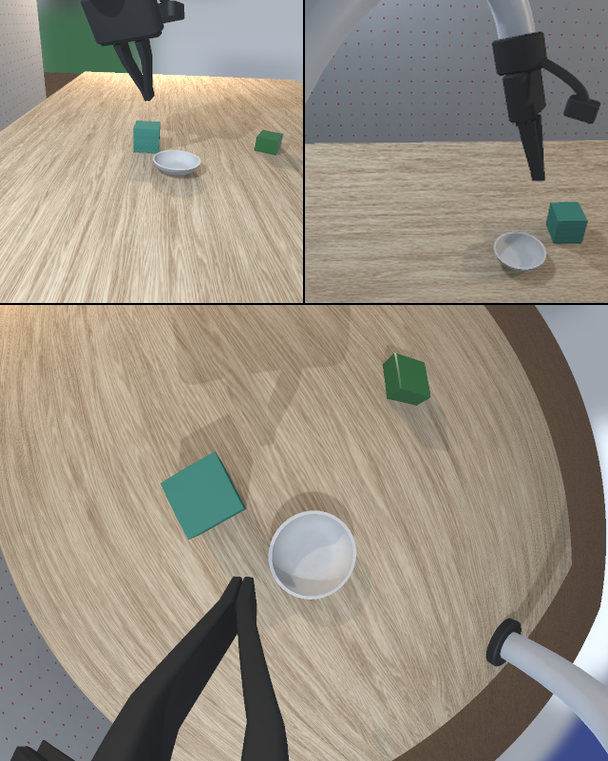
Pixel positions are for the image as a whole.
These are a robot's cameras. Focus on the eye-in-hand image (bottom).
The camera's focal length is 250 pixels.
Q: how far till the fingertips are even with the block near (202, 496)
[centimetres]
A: Around 7.2 centimetres to go.
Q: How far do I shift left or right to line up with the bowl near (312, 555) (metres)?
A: Looks like 0.036 metres right.
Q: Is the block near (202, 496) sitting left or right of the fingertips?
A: It's left for the block near (202, 496).
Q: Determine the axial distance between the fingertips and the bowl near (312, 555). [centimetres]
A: The bowl near (312, 555) is 11.2 centimetres ahead.
